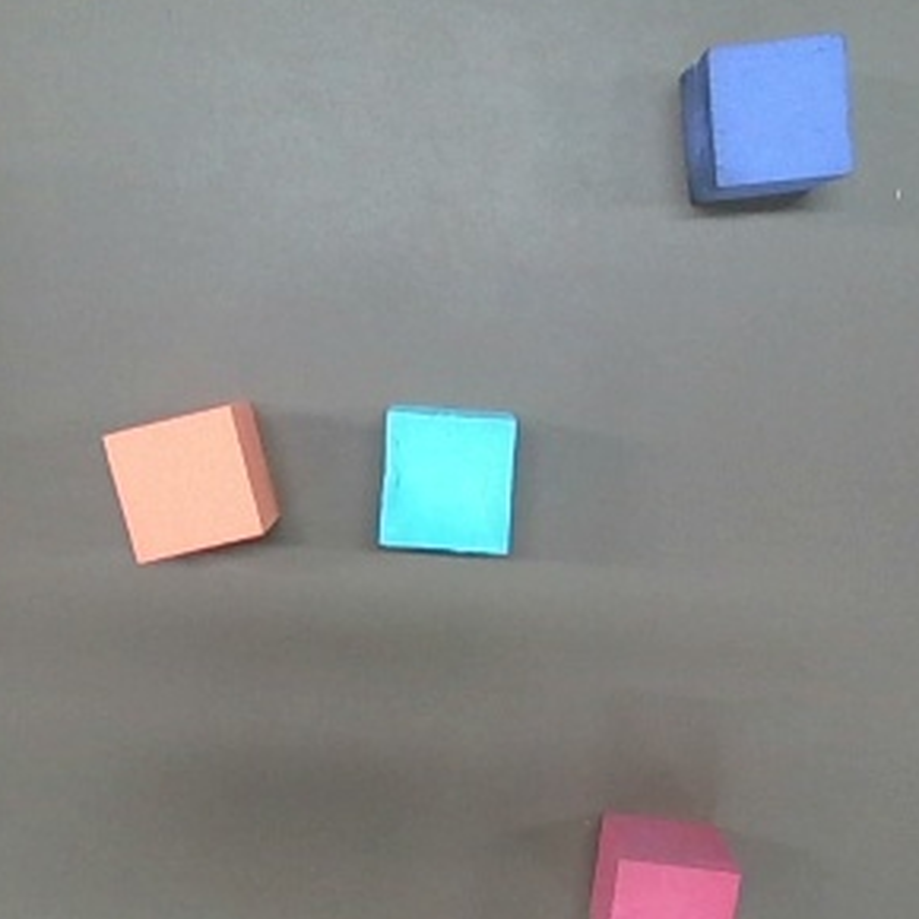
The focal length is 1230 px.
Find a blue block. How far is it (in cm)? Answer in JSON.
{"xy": [762, 102], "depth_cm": 52.4}
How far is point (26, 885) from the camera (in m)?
0.65
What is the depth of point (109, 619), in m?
0.63
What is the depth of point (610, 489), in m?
0.61
